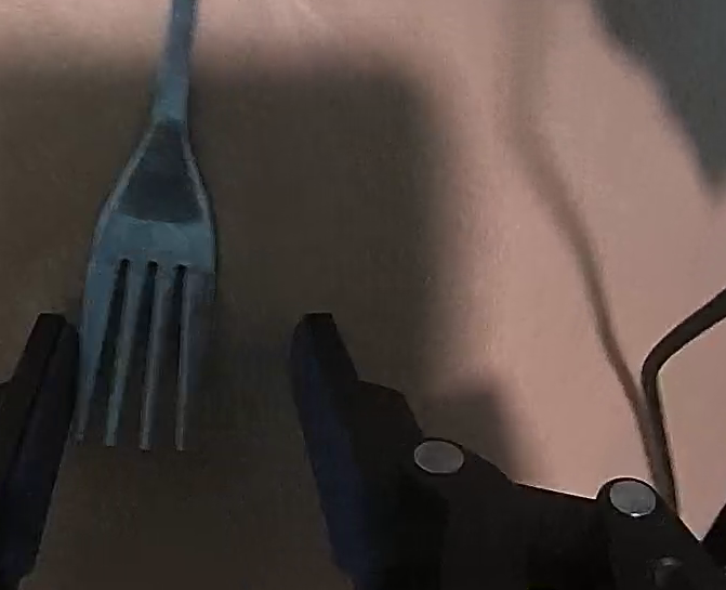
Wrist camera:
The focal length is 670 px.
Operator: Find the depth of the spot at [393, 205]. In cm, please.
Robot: 14.2
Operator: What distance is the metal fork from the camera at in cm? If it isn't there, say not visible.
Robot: 12.2
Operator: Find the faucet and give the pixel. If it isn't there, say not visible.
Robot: not visible
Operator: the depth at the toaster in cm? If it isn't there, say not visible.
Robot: not visible
